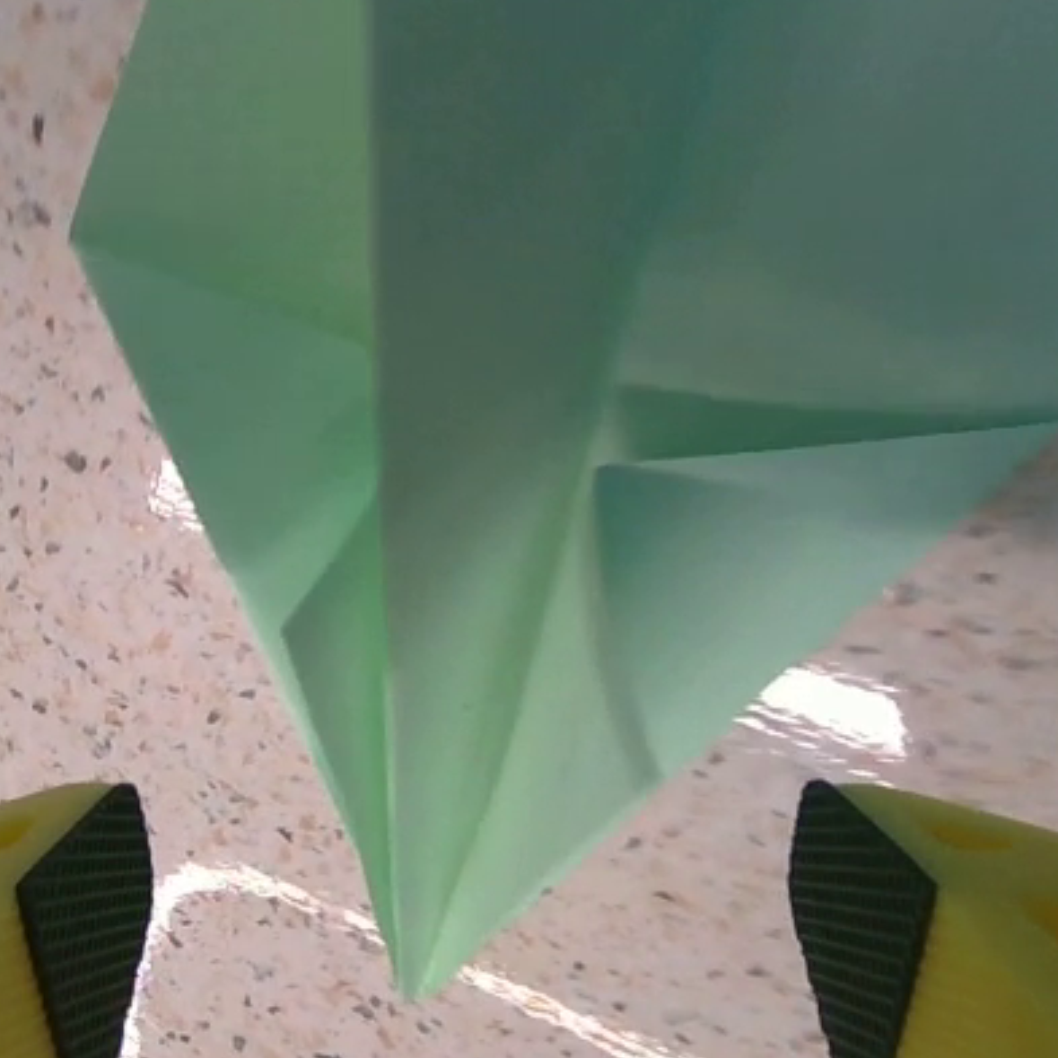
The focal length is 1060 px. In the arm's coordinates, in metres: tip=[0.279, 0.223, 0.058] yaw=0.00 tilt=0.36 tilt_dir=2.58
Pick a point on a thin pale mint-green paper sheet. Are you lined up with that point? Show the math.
Thin pale mint-green paper sheet: pixel (588, 192)
Where the gripper would land: (580, 618)
Error right in the picture ~ 0.001 m
Error up in the picture ~ 0.054 m
Picture right, in the arm's axes = (cos(yaw), sin(yaw)) = (cos(0.00), sin(0.00)) = (1.000, 0.000)
Picture up, in the arm's axes = (-sin(yaw), cos(yaw)) = (0.000, 1.000)
Move = error right * picture right + error up * picture up = 0.001 * (1.000, 0.000) + 0.054 * (0.000, 1.000) = (0.001, 0.054) m
Target = tip + move = (0.279, 0.223) + (0.001, 0.054) = (0.280, 0.277) m
Length of the move = sqrt(0.001**2 + 0.054**2) = 0.054 m
Lined up (within 0.02 m)? 0.054 >= 0.02, so no
